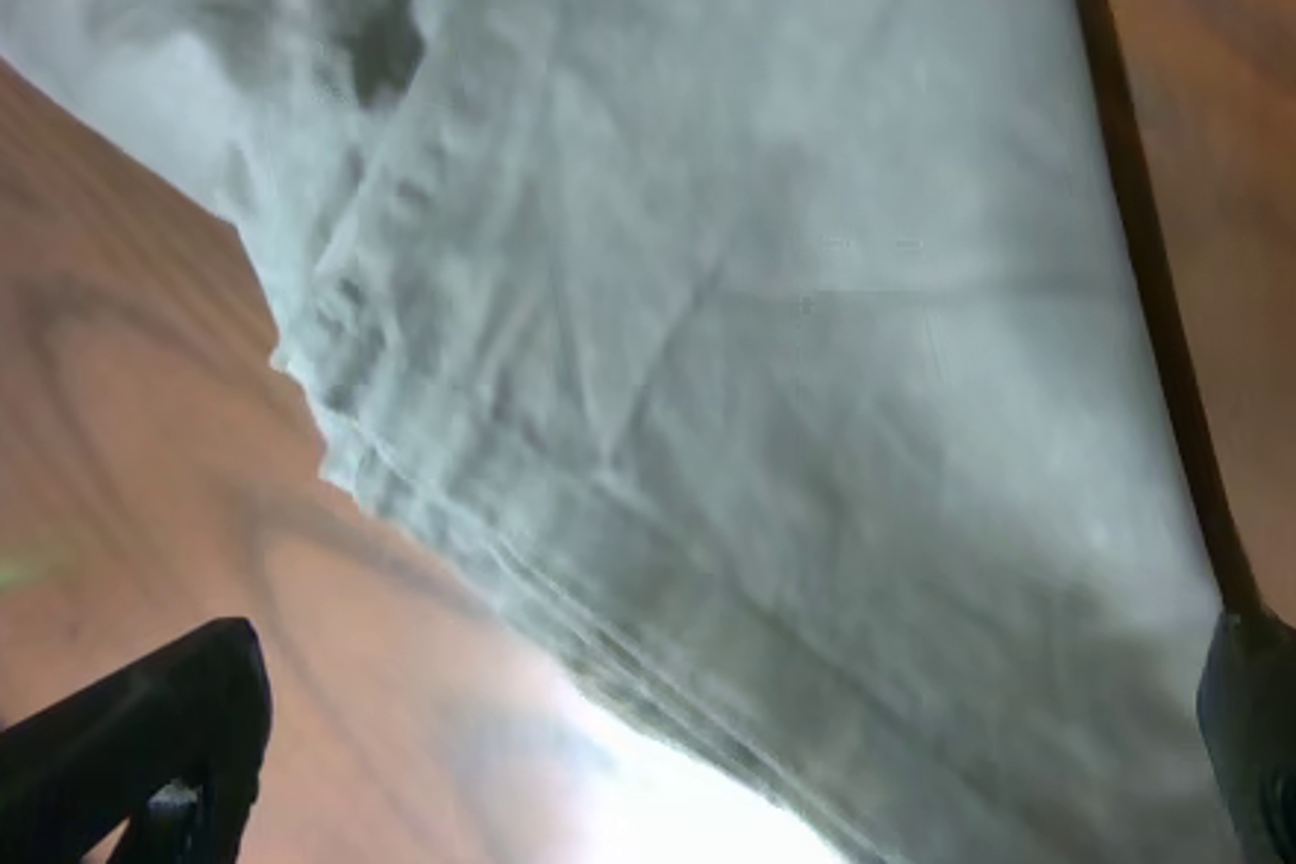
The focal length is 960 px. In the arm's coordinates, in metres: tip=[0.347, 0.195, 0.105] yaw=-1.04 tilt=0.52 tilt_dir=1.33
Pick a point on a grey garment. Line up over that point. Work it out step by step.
Grey garment: at (612, 95)
Going straight down, the gripper lands at: (919, 495)
Error right in the picture ≈ -0.065 m
Error up in the picture ≈ 0.079 m
Picture right, in the arm's axes = (cos(yaw), sin(yaw)) = (cos(-1.04), sin(-1.04)) = (0.506, -0.862)
Picture up, in the arm's axes = (-sin(yaw), cos(yaw)) = (0.862, 0.506)
Move = error right · picture right + error up · picture up = -0.065 · (0.506, -0.862) + 0.079 · (0.862, 0.506) = (0.035, 0.096) m
New position = tip + move = (0.347, 0.195) + (0.035, 0.096) = (0.382, 0.291) m
Distance to move = √(0.035² + 0.096²) = 0.102 m
Lined up before moving (within 0.02 m)? 0.102 ≥ 0.02, so no
